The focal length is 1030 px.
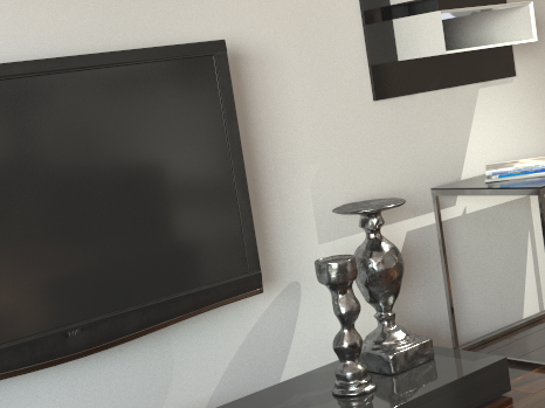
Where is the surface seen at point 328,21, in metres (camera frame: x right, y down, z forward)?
(0.17, -0.56, 3.13)

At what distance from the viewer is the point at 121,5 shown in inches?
107

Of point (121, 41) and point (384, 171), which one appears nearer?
point (121, 41)

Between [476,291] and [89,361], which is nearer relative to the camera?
[89,361]

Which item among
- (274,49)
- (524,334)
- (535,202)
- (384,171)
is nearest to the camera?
(274,49)

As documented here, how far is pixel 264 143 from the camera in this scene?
299 cm

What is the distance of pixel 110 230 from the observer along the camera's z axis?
2.55 metres

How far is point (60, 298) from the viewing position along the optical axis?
2474 millimetres

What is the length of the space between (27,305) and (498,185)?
148 cm

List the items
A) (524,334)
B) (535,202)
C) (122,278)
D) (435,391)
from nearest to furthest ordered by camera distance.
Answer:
(122,278)
(435,391)
(524,334)
(535,202)

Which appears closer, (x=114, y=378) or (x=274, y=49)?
(x=114, y=378)

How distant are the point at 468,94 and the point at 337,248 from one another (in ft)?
2.59

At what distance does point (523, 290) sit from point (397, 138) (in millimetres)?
824

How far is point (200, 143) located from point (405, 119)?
892 mm

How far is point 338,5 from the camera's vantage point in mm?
3161

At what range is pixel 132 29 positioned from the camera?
2737mm

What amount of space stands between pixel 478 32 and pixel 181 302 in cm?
158

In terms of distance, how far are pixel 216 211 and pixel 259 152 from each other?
0.32m

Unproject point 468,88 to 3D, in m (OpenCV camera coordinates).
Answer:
(0.68, -0.40, 3.51)

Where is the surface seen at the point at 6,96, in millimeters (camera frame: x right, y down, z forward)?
(-603, -246, 2392)

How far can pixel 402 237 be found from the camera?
10.9ft

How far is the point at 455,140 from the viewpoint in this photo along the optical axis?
3475 millimetres

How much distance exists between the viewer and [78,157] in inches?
98.4
